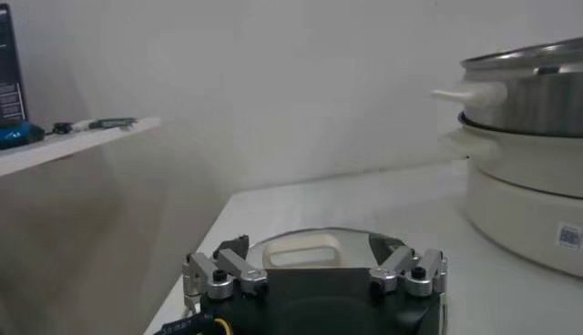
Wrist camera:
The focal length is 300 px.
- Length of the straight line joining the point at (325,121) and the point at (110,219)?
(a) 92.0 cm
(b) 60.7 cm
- b
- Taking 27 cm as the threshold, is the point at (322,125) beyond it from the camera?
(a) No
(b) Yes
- b
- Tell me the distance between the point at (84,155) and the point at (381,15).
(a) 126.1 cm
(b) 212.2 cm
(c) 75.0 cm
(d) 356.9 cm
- c
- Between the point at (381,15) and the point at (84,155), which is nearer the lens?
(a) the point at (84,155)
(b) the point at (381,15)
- b
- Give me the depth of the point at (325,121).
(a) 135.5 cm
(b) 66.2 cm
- b
